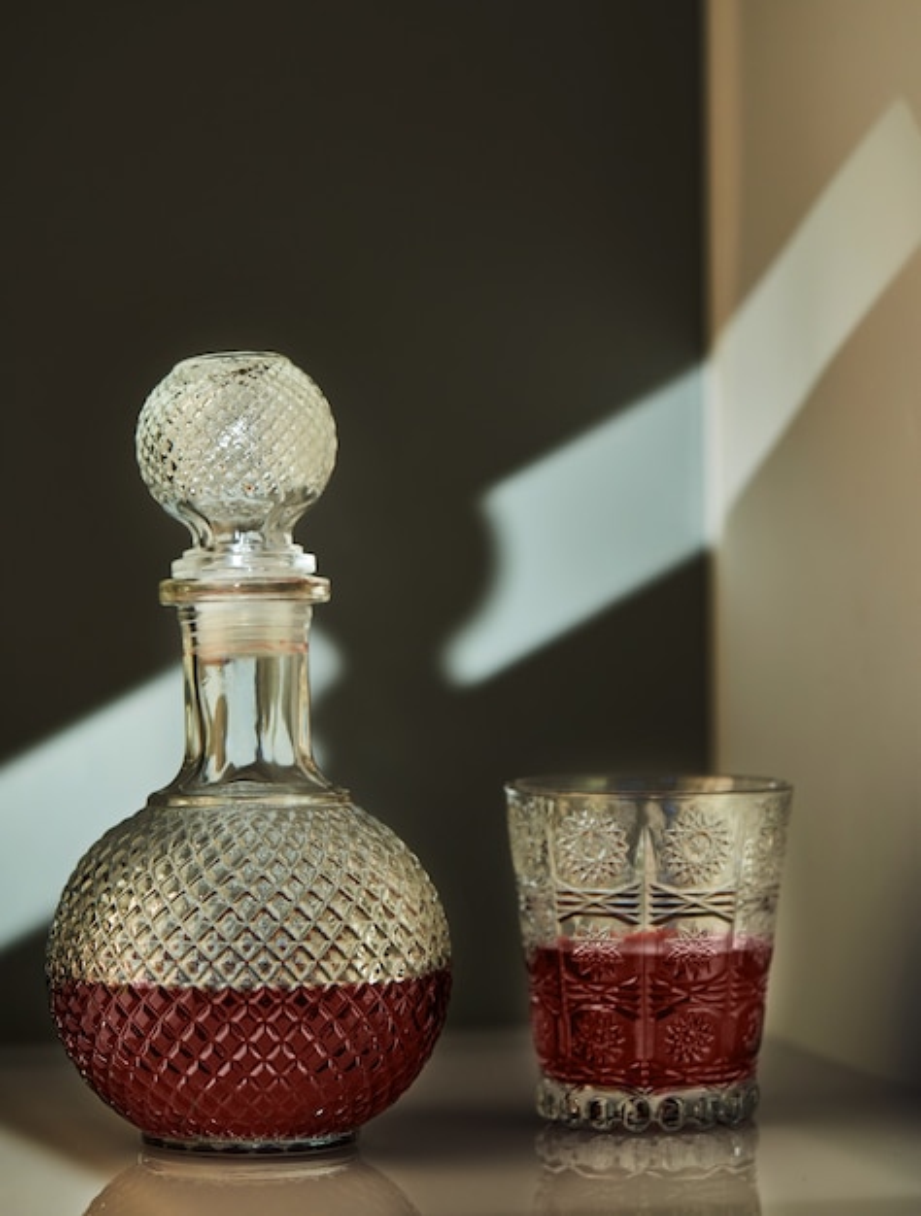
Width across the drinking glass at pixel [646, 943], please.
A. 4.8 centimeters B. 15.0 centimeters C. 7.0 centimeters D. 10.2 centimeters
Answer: C. 7.0 centimeters
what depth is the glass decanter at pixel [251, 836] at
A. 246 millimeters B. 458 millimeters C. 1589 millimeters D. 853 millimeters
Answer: D. 853 millimeters
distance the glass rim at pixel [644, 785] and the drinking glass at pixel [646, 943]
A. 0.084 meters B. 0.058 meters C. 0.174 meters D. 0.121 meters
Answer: A. 0.084 meters
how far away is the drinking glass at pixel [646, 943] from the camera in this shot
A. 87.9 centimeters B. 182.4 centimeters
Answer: A. 87.9 centimeters
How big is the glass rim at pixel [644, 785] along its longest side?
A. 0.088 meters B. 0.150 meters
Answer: A. 0.088 meters
